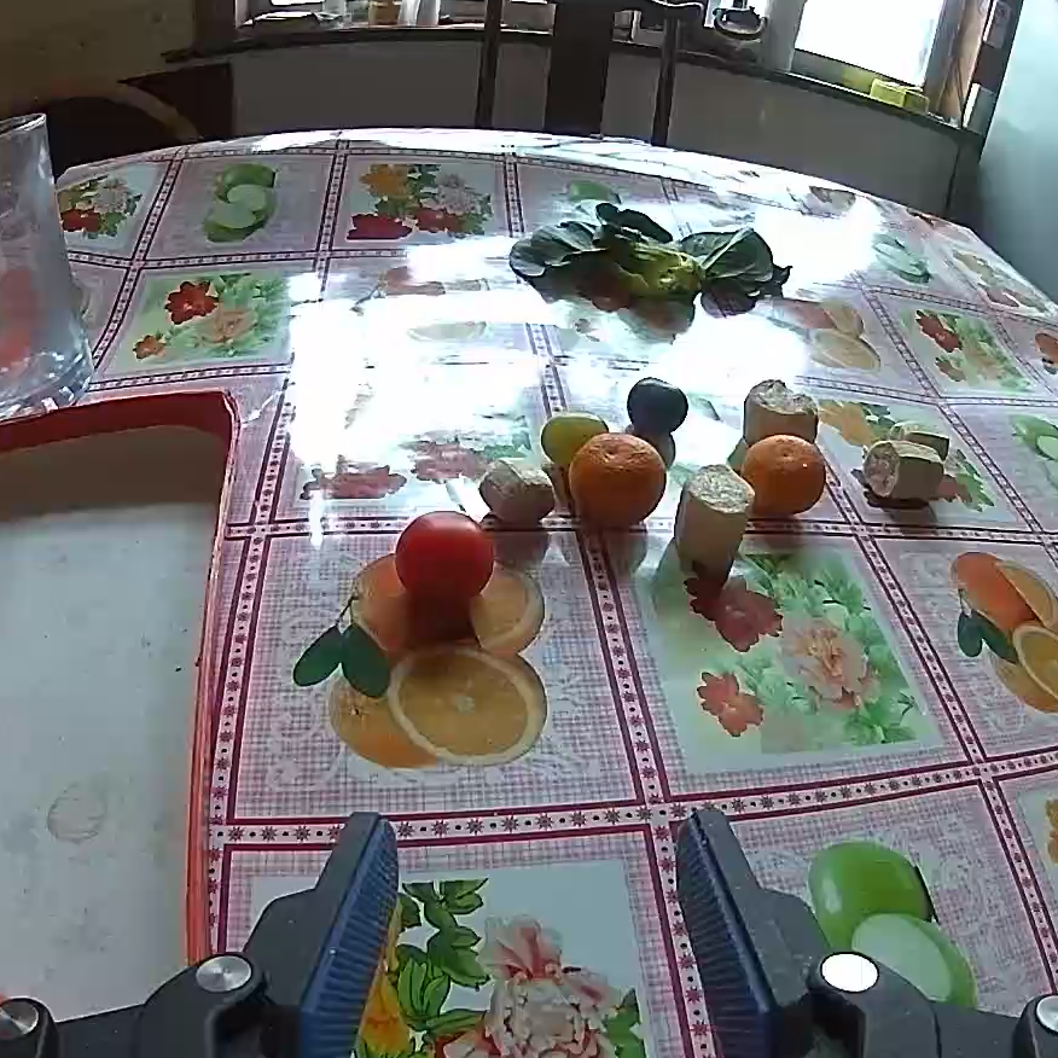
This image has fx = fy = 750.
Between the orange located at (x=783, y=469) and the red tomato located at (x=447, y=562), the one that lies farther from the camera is the orange.
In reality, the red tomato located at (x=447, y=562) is 3.1 cm wide.
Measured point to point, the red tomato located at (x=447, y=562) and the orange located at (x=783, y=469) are 14.1 cm apart.
